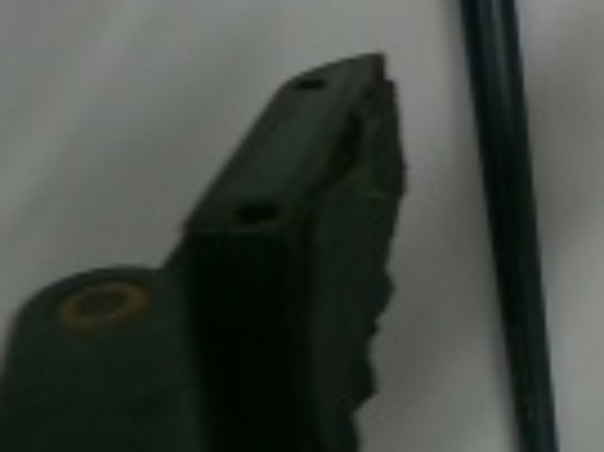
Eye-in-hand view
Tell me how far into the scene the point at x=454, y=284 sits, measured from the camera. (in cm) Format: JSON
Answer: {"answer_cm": 14.8}
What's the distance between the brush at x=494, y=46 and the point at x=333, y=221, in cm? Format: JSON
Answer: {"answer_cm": 6.6}
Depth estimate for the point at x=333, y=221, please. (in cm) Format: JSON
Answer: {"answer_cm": 8.2}
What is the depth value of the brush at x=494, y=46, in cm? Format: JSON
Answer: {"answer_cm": 13.8}
